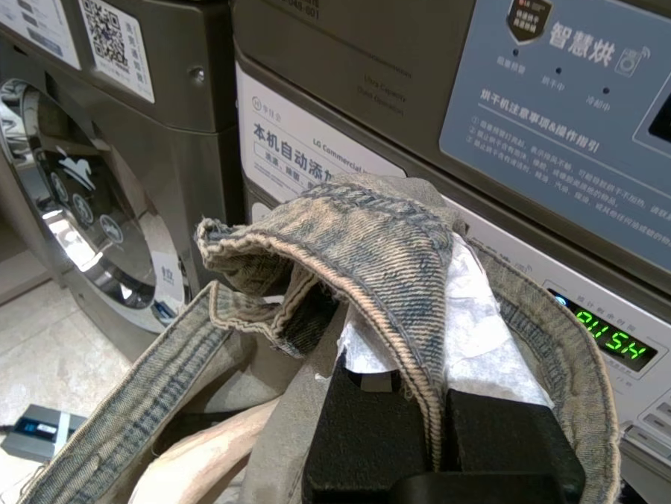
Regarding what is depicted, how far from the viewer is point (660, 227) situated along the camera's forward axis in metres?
0.221

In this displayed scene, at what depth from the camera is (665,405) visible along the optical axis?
0.275 metres

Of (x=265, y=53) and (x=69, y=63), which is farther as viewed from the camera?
(x=69, y=63)

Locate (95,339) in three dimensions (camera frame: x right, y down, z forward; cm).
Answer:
(-62.1, 22.8, 130.5)

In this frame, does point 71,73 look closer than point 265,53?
No

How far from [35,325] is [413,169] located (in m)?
1.346

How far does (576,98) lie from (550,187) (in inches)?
1.93

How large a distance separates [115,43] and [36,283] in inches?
44.44

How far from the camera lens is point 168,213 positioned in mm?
645

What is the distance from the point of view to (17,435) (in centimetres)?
106.6

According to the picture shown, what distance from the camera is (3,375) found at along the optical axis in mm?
1224

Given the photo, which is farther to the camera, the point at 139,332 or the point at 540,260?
the point at 139,332

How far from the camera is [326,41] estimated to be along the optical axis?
304 mm

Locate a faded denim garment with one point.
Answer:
(371, 243)

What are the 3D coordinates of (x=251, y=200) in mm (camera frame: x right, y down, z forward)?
(-81, -50, 481)

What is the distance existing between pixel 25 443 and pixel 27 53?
0.822 metres

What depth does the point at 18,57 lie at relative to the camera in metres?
0.683

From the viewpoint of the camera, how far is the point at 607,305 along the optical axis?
264 mm
